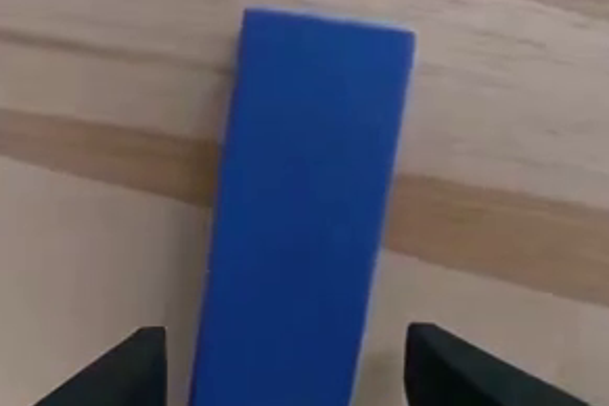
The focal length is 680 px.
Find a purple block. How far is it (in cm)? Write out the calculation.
Location: (296, 262)
Edges: (210, 251), (373, 277)
Size in the image = sqrt((373 - 210)^2 + (277 - 251)^2) = 165 px
Physical size: about 2.4 cm
Depth = focal length * physical size / size in the image = 680 * 2.4 / 165 = 9.9 cm
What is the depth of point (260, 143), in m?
0.10
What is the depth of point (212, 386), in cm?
10.3
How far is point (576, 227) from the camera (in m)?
0.11
